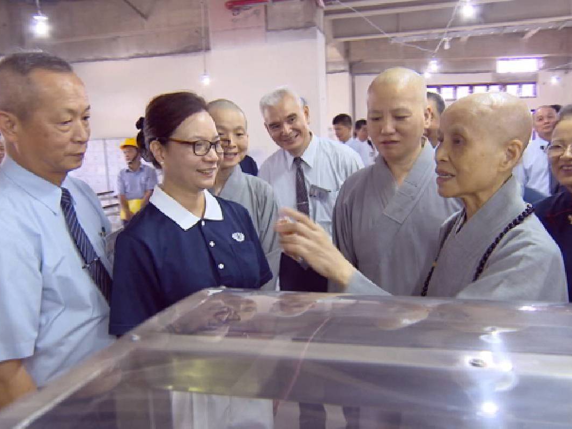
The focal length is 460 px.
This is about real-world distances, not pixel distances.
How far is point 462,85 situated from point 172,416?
12.0 meters

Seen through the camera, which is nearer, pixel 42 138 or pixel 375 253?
pixel 42 138

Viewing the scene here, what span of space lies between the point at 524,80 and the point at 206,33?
26.4 feet

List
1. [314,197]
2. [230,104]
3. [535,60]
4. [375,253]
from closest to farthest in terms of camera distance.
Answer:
1. [375,253]
2. [230,104]
3. [314,197]
4. [535,60]

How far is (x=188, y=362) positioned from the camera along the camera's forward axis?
626mm

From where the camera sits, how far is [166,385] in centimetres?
63

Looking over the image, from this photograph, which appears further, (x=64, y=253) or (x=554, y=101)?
(x=554, y=101)

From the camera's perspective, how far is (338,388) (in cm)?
58

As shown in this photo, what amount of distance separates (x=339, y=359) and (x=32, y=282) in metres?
0.77

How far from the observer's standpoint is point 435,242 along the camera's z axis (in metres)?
1.47

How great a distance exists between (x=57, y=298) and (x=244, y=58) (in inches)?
232

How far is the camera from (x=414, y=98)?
147 centimetres

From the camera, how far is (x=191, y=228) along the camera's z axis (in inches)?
49.5

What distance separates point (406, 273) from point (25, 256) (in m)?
1.08

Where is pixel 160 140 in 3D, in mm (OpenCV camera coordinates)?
(-358, -212, 1312)

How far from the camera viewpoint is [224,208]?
1412 millimetres

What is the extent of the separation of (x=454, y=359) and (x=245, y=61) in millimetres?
6396

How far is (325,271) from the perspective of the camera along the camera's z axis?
1.01 m

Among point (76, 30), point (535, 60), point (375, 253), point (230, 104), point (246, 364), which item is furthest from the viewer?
point (535, 60)

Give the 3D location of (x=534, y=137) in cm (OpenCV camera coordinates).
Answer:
(330, -103, 608)

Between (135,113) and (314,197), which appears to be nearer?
(314,197)

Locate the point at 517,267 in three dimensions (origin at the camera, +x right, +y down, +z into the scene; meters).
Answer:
(0.47, 0.11, 0.93)

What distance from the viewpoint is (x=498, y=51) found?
1015 centimetres
